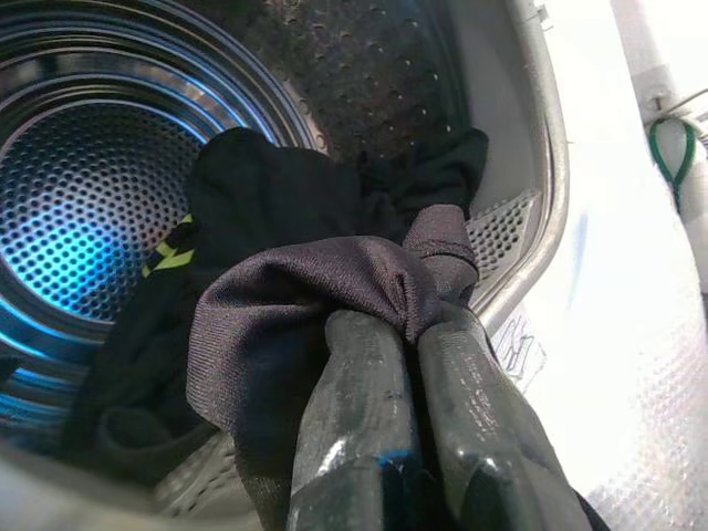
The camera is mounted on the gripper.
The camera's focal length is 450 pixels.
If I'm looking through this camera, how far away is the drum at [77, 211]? 0.615 m
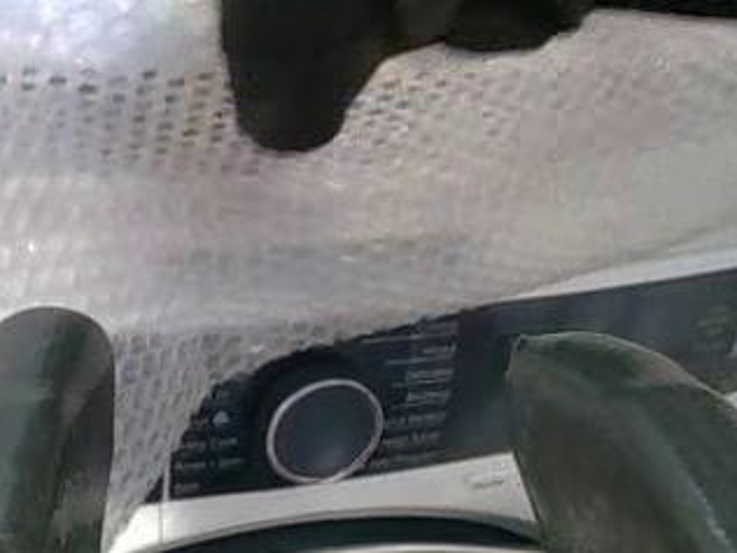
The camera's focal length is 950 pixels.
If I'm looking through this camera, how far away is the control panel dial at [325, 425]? 0.387 m
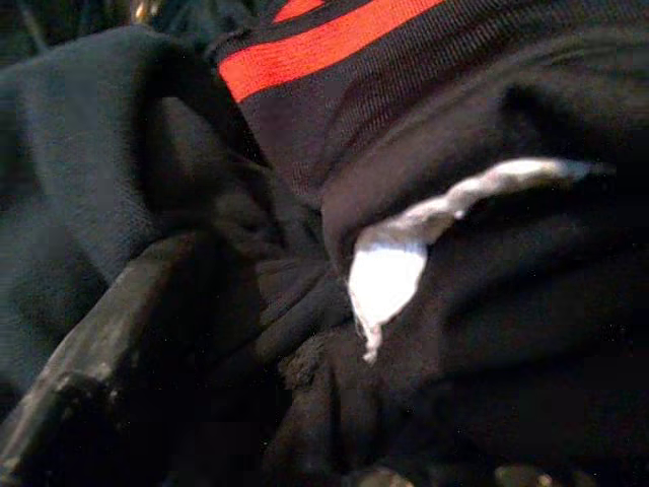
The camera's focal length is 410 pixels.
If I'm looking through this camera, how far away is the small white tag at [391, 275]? 0.075 m
